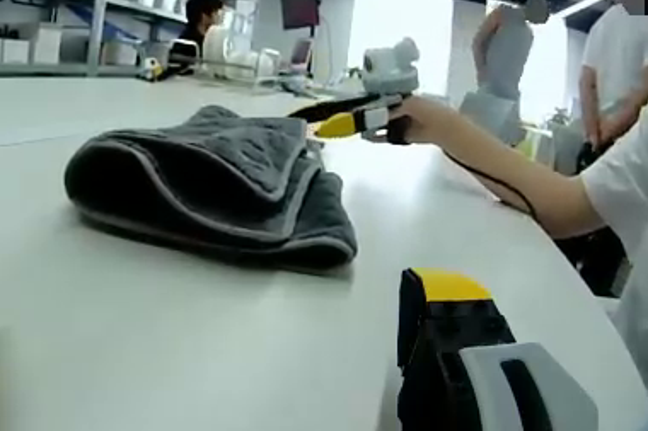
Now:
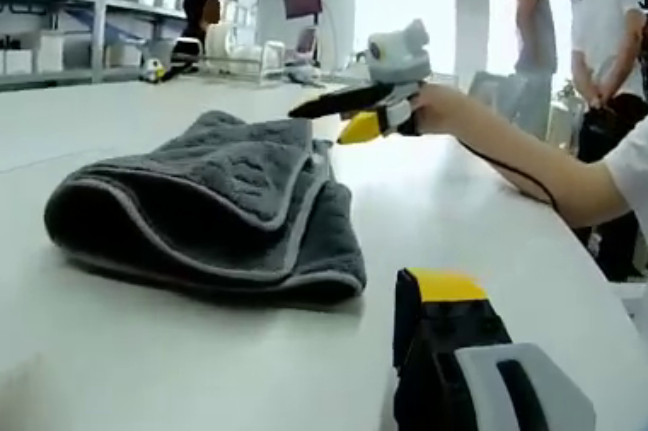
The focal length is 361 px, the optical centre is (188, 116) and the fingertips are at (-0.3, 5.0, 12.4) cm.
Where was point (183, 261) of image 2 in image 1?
[196, 220]
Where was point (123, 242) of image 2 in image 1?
[140, 203]
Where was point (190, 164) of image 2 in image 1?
[201, 138]
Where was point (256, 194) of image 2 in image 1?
[260, 169]
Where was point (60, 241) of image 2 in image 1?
[78, 200]
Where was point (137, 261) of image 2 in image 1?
[151, 221]
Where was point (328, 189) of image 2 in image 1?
[321, 175]
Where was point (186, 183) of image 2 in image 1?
[201, 150]
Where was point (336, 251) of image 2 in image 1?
[329, 223]
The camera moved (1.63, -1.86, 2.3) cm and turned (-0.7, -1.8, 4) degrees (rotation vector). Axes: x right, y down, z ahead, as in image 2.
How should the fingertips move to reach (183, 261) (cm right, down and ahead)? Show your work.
Same point in image 1: (196, 220)
Lens distortion: too large to triangulate
Depth by eye: about 16.9 cm
Right of the camera: about -0.3 cm
Down from the camera: about 7.2 cm
From the fingertips = (right, down, depth) - fingertips = (-0.3, 7.2, 16.9) - (-0.3, 5.0, 12.4) = (0.0, 2.2, 4.5) cm
Would closing now pinch that exact spot? no
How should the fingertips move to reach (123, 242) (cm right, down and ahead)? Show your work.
Same point in image 1: (140, 203)
Lens distortion: too large to triangulate
Depth by eye: about 20.2 cm
Right of the camera: about -3.8 cm
Down from the camera: about 7.5 cm
From the fingertips = (right, down, depth) - fingertips = (-3.8, 7.5, 20.2) - (-0.3, 5.0, 12.4) = (-3.5, 2.5, 7.8) cm
Would closing now pinch that exact spot? no
